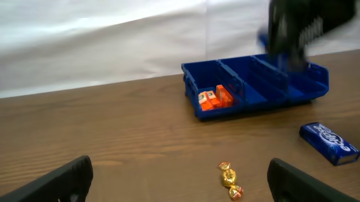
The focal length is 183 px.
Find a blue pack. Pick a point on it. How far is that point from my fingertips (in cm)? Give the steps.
Where the fingertips would meet: at (176, 168), depth ≈ 9.6 cm
Blue pack: at (329, 142), depth ≈ 28.6 cm
Ahead = object depth - fingertip depth = 28.6 - 9.6 = 19.0 cm
Right of the fingertips ≈ 24.3 cm
Down from the fingertips ≈ 3.0 cm
Total distance = √(ahead² + right² + down²) = √(19.0² + 24.3² + 3.0²) = 31.0 cm
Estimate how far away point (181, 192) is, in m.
0.263
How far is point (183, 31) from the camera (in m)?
0.549
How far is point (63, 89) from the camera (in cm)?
58.8
